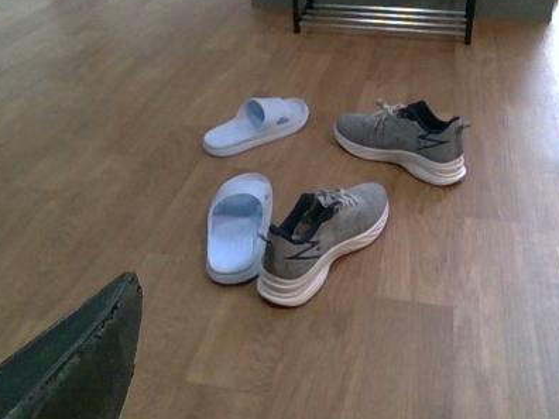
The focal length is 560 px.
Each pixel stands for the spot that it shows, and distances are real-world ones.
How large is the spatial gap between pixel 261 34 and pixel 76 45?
0.51 meters

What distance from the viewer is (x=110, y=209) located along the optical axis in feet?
3.13

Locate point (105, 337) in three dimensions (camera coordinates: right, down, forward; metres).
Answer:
(-0.026, 0.019, 0.088)

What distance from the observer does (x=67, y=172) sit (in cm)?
104.8

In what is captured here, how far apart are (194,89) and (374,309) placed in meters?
0.76

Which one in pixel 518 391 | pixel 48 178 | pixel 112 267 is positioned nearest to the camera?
pixel 518 391

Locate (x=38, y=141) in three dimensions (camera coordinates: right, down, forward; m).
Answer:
(-0.473, -0.136, 1.144)

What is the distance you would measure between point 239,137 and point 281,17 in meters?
0.78

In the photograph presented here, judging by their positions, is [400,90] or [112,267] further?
[400,90]

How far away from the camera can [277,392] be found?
66.6 centimetres

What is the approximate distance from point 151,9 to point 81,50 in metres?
0.36

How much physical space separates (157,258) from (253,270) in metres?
0.16

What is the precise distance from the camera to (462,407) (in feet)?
2.07

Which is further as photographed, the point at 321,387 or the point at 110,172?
the point at 110,172

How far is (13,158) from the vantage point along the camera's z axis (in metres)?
1.10

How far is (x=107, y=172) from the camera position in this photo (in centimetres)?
104.1

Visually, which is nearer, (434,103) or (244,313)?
(244,313)

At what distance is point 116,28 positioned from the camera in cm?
166.2

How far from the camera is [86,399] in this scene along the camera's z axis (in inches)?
3.37

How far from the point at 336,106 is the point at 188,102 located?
33.0cm

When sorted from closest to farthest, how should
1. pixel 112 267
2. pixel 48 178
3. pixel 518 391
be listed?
pixel 518 391, pixel 112 267, pixel 48 178

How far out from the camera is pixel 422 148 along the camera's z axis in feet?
3.06

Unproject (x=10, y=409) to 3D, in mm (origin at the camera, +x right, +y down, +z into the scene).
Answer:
(-32, 24, 71)
